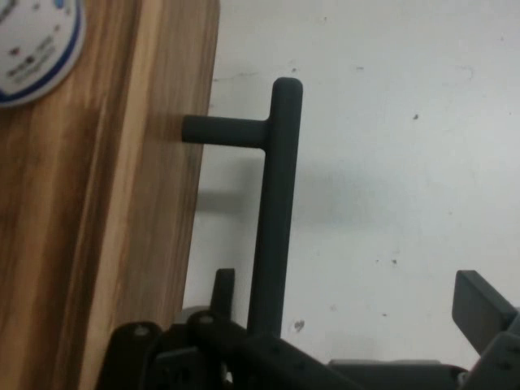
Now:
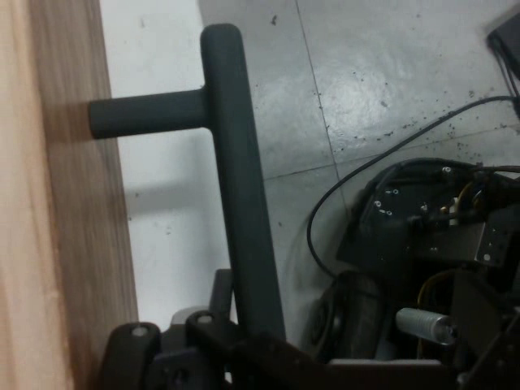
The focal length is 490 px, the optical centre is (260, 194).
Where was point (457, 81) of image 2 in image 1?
out of view
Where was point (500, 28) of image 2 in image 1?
out of view
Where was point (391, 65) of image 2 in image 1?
out of view
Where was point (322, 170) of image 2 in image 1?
out of view
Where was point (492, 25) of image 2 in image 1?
out of view
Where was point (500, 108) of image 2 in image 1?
out of view
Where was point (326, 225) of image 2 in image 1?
out of view
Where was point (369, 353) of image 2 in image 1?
out of view
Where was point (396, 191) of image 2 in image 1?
out of view
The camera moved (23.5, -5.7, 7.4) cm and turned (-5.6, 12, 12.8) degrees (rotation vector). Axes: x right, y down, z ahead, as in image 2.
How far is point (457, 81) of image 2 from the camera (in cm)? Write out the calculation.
Same point in image 1: out of view, so can't triangulate
Depth by eye: about 83.6 cm
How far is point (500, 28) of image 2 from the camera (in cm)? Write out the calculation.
Same point in image 1: out of view, so can't triangulate
Depth by eye: about 83.7 cm
